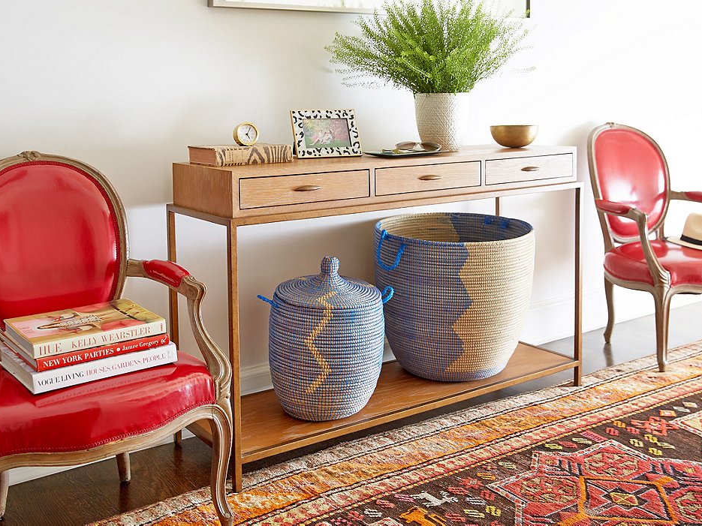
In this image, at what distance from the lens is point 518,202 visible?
130 inches

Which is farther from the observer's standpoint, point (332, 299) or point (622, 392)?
point (622, 392)

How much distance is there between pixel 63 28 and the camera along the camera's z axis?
2.17 meters

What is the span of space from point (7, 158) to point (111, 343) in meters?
0.61

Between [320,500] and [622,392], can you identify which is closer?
[320,500]

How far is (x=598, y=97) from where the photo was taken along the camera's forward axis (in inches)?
139

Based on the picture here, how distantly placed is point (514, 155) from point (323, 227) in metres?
0.71

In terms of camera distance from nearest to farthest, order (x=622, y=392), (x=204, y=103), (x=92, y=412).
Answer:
(x=92, y=412) < (x=204, y=103) < (x=622, y=392)

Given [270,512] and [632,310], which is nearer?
[270,512]

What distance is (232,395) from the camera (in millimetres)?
2212

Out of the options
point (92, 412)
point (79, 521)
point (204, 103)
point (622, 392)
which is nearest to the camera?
point (92, 412)

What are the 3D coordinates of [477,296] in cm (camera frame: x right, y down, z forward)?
(42, 11, 257)

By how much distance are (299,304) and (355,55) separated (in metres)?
0.89

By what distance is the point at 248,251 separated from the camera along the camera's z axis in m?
2.62

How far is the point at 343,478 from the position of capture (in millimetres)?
2250

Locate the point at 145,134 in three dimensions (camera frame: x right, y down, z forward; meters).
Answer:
(-0.62, -0.39, 2.35)

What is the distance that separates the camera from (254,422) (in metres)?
2.40

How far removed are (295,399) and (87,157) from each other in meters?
0.94

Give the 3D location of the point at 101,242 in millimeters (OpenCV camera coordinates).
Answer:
(-674, -55, 2106)

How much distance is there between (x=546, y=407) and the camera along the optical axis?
2756 millimetres

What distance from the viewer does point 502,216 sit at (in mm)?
3187

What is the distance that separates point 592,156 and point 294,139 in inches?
58.8

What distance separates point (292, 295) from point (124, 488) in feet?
2.40
